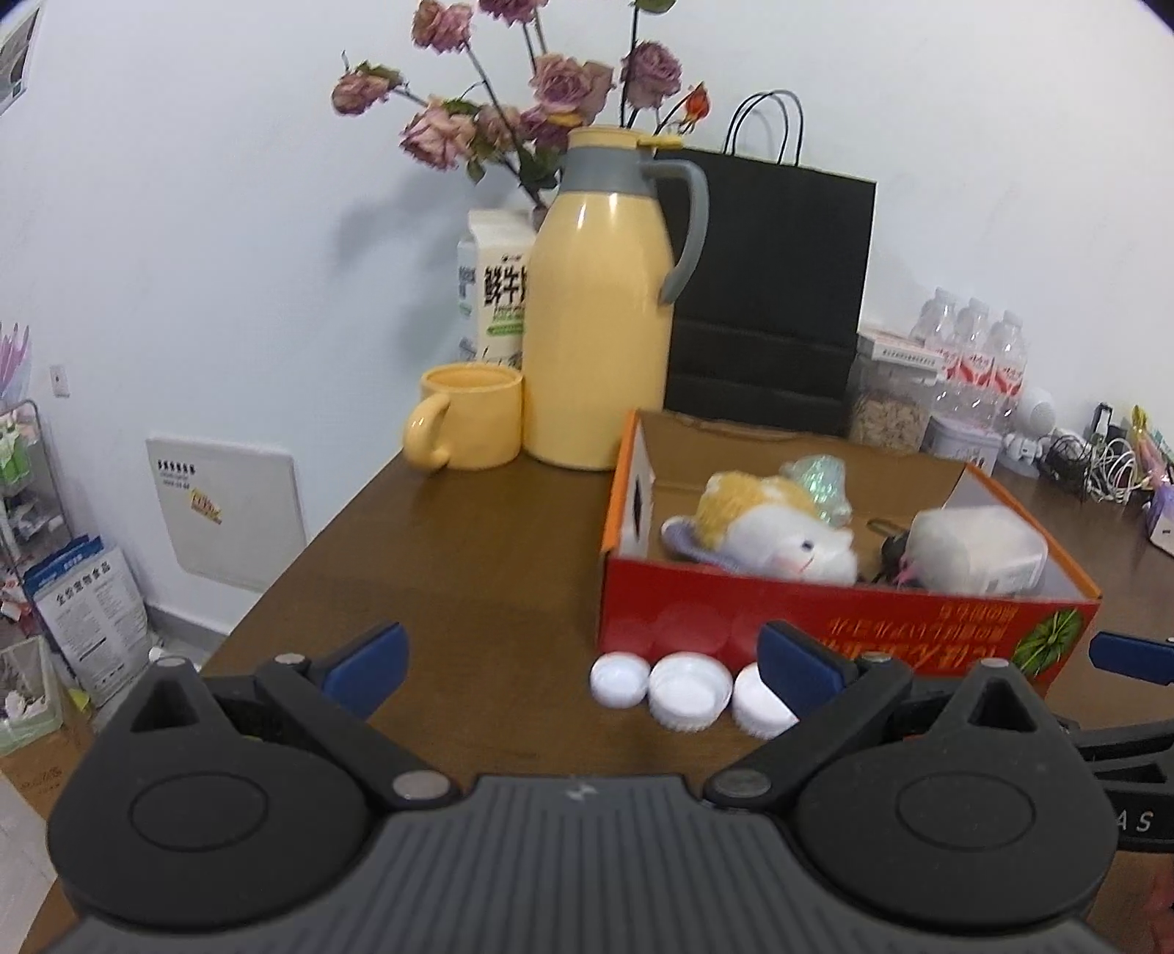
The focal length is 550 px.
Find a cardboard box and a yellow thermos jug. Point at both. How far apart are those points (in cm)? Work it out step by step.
Cardboard box: pixel (662, 604), depth ≈ 25.9 cm
Yellow thermos jug: pixel (605, 282), depth ≈ 43.6 cm
Gap across the image ≈ 22.9 cm
Depth gap = 43.6 - 25.9 = 17.7 cm
Total distance = √(gap across the image² + depth gap²) = √(22.9² + 17.7²) = 28.9 cm
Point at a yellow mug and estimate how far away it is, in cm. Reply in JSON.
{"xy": [467, 422], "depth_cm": 47.2}
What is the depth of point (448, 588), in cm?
33.7
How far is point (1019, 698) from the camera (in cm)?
6.8
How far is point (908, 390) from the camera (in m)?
0.55
